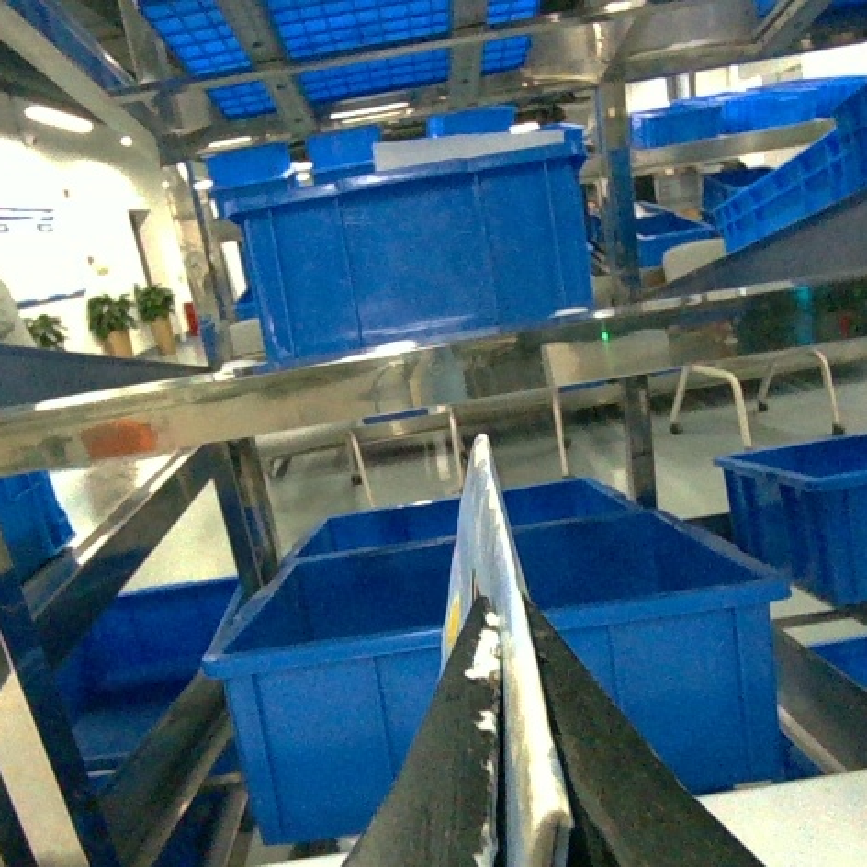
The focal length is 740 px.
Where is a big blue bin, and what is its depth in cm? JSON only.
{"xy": [425, 252], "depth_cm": 71.2}
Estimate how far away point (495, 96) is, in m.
1.043
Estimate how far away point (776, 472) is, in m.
1.020
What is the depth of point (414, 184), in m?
0.700
